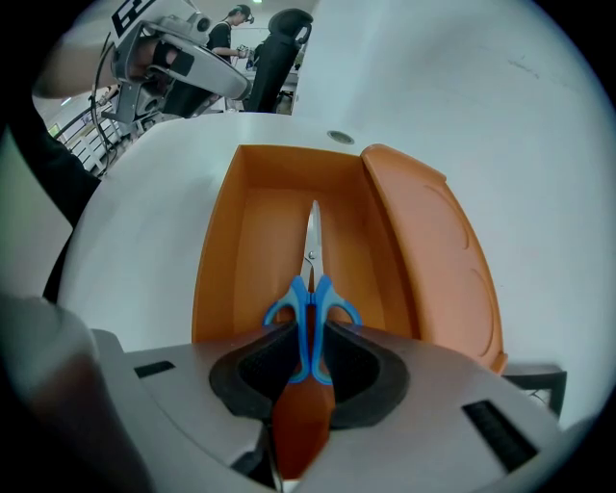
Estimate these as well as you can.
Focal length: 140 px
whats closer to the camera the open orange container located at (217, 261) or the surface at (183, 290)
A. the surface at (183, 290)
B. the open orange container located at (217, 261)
B
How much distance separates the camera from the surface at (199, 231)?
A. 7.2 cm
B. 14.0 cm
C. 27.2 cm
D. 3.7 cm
B
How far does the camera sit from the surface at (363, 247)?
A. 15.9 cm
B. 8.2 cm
A
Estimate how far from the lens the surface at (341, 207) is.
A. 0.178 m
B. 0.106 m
A
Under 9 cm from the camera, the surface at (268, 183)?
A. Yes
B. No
B
